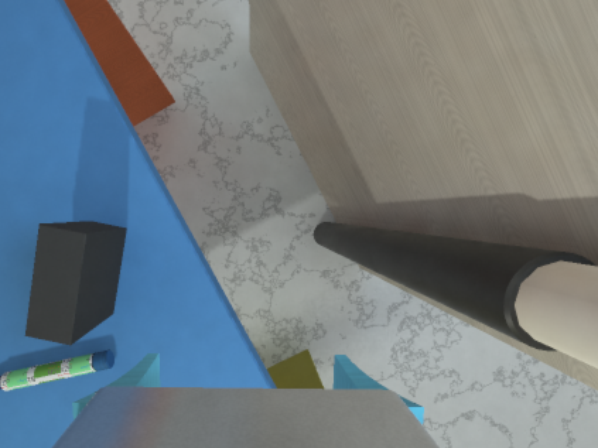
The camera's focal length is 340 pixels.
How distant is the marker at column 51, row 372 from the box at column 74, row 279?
about 13.6 centimetres
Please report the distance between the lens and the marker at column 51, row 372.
about 27.1 centimetres
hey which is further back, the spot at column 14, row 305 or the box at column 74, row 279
the spot at column 14, row 305
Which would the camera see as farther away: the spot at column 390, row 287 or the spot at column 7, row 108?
the spot at column 390, row 287
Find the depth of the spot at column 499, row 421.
about 138.1 centimetres
